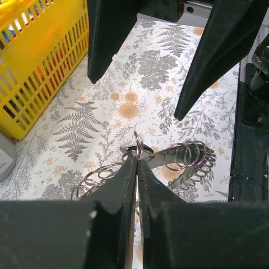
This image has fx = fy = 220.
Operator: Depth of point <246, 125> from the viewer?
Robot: 0.473 metres
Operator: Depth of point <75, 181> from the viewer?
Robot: 0.418 metres
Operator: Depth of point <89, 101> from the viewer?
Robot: 0.525 metres
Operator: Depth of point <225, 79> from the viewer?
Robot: 0.548 metres
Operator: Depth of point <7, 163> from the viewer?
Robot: 0.412 metres
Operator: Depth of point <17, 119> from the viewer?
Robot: 0.425 metres
